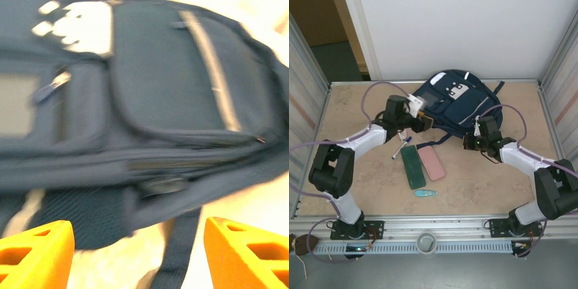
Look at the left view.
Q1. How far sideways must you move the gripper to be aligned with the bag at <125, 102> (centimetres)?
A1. 1.1 cm left

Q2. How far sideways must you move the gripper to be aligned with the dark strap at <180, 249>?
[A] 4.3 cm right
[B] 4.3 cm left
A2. A

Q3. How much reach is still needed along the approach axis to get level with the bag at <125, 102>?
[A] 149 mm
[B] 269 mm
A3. A

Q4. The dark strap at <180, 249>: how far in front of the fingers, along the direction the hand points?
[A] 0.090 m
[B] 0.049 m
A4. A

